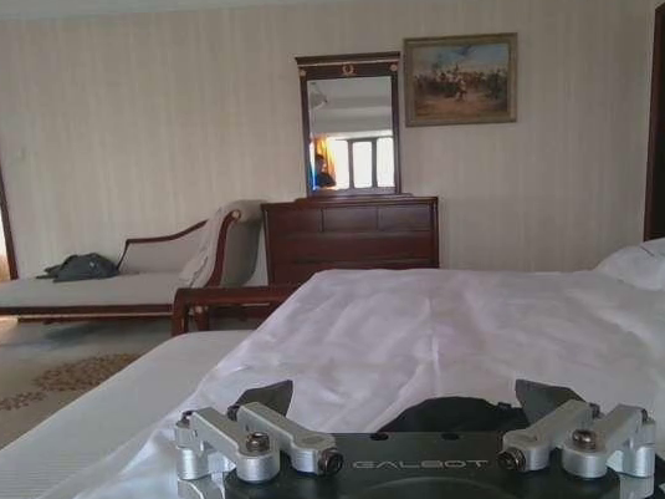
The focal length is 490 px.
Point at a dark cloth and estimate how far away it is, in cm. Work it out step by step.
Position in the image: (76, 268)
Edges: (45, 270), (115, 264)
Size in the image = sqrt((115 - 45)**2 + (270 - 264)**2) = 70 px
Physical size ~ 47.6 cm
Distance = focal length * physical size / size in the image = 490 * 47.6 / 70 = 333.2 cm
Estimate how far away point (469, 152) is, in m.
3.493
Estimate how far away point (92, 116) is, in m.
3.547
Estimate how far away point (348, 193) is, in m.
3.554
